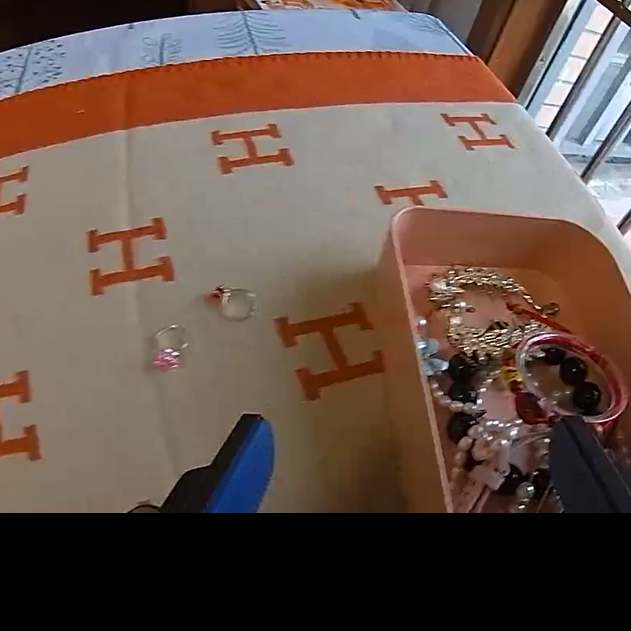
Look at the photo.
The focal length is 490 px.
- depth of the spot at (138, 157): 29.5 cm
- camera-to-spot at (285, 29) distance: 42.2 cm
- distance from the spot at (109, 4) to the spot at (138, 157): 74.7 cm
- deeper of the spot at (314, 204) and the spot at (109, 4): The spot at (109, 4)
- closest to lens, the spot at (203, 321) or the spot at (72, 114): The spot at (203, 321)
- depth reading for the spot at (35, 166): 28.2 cm
